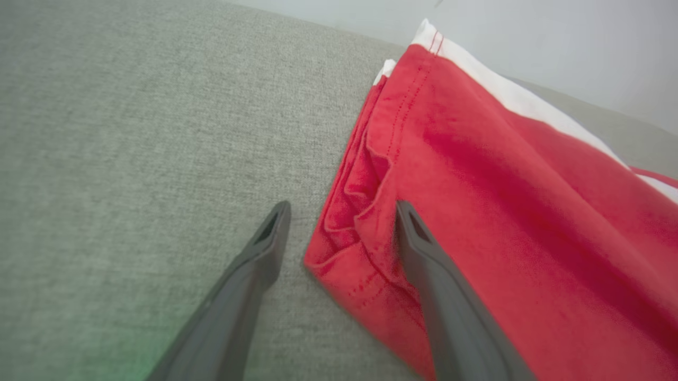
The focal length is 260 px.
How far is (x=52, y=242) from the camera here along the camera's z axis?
0.076 meters

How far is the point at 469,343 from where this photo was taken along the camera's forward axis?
0.192 ft

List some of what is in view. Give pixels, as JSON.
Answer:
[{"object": "garment", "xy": [503, 185]}]
